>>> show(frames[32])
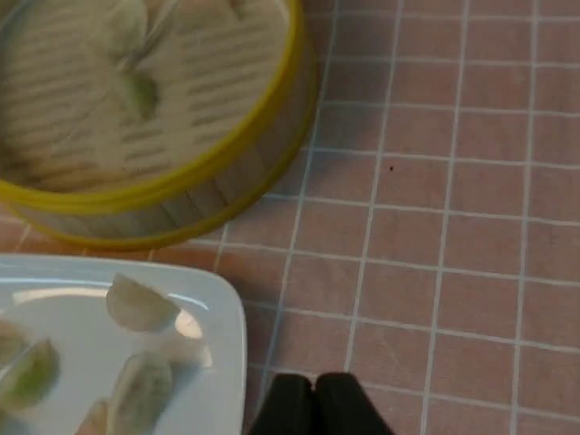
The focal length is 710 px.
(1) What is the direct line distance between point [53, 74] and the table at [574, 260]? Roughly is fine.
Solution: 39 cm
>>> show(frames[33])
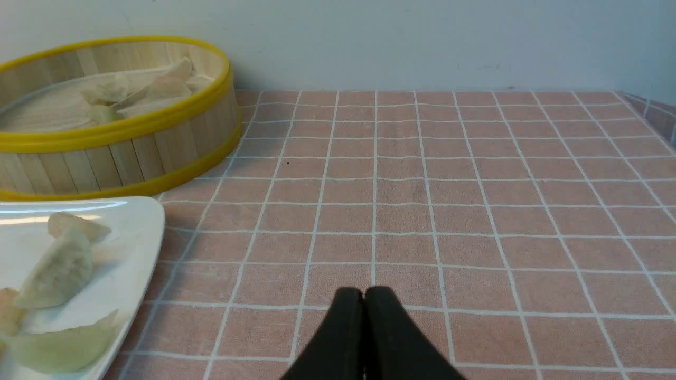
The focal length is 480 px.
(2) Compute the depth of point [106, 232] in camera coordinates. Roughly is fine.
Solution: 37 cm
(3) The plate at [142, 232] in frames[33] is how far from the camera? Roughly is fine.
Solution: 37 cm
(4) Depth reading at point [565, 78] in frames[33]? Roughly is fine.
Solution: 60 cm
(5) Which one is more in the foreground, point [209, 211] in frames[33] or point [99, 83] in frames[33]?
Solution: Point [209, 211] in frames[33]
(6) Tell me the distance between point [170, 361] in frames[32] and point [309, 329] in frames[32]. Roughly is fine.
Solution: 9 cm
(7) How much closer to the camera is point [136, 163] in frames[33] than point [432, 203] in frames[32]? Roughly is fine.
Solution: 7 cm
